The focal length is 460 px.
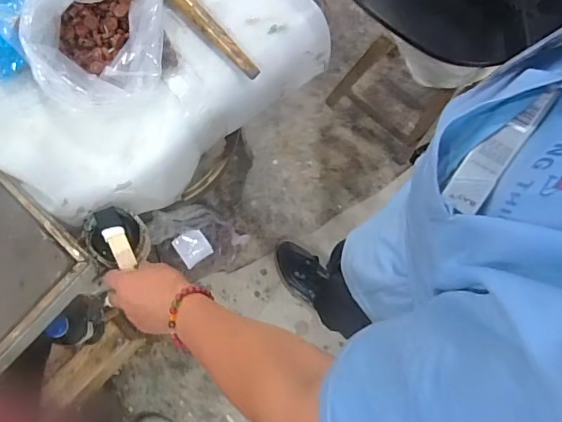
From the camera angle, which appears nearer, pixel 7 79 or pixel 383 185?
pixel 7 79

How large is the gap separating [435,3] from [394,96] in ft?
1.866

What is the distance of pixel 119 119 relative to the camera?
59.6 cm

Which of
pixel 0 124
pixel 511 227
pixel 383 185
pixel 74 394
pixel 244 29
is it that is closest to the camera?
pixel 511 227

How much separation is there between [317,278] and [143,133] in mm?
750

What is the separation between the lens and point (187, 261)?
3.622ft

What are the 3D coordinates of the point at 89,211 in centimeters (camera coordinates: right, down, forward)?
(-27.0, 0.1, 61.3)

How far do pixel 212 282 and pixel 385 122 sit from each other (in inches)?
27.50

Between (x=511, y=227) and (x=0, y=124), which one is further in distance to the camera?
(x=0, y=124)

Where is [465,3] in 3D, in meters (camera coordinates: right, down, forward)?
(0.324, -0.377, 0.867)

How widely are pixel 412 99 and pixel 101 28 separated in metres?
1.071

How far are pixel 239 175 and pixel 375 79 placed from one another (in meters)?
0.505

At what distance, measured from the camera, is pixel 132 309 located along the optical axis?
520 mm

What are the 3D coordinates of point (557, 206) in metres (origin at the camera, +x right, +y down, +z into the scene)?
(0.109, -0.003, 0.211)

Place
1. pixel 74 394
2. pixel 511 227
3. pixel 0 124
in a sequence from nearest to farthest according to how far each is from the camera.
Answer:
pixel 511 227, pixel 0 124, pixel 74 394

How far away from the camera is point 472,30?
869 mm

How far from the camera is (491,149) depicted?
27.0cm

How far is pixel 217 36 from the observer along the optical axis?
2.050 ft

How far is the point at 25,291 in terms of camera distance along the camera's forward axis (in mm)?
549

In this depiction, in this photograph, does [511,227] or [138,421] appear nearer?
[511,227]

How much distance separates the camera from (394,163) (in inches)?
55.66

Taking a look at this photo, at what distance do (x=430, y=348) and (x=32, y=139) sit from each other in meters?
0.552

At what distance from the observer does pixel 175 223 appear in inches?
41.18
